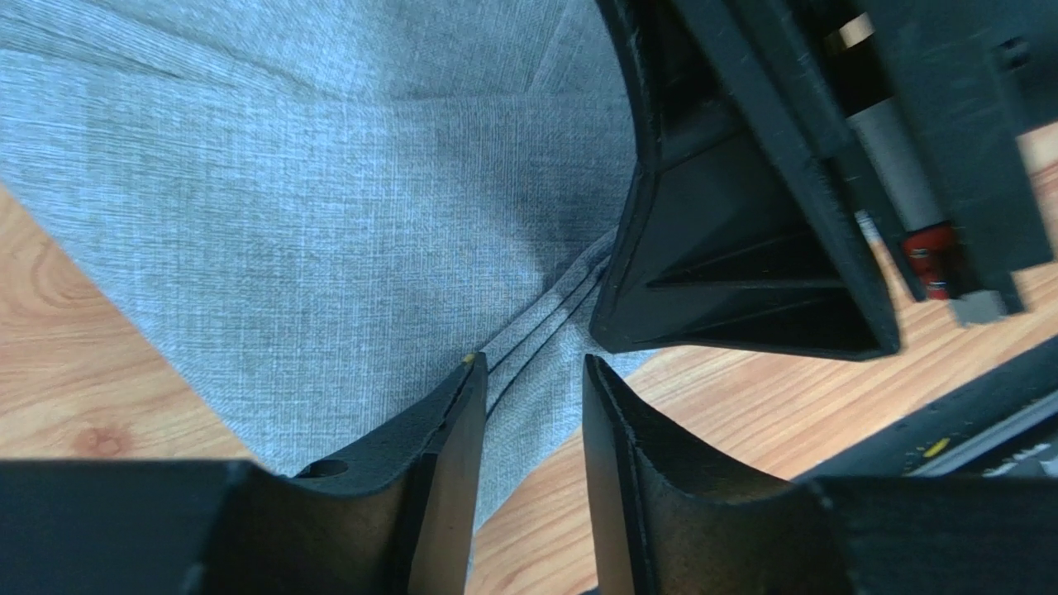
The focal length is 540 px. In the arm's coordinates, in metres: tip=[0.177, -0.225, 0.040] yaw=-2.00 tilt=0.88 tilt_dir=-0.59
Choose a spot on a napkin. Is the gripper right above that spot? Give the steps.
Napkin: pixel (311, 248)
Where the gripper would land: (522, 362)
Offset right in the picture ≈ -0.063 m
Offset up in the picture ≈ 0.034 m
Picture right, in the arm's axes = (cos(yaw), sin(yaw)) = (cos(-2.00), sin(-2.00)) = (-0.416, -0.909)
Picture up, in the arm's axes = (-sin(yaw), cos(yaw)) = (0.909, -0.416)
Move = offset right * picture right + offset up * picture up = -0.063 * (-0.416, -0.909) + 0.034 * (0.909, -0.416) = (0.057, 0.043) m
Goal = tip + move = (0.177, -0.225) + (0.057, 0.043) = (0.234, -0.182) m
Length of the move = sqrt(0.057^2 + 0.043^2) = 0.071 m
Lined up (within 0.02 m)? 0.071 >= 0.02, so no
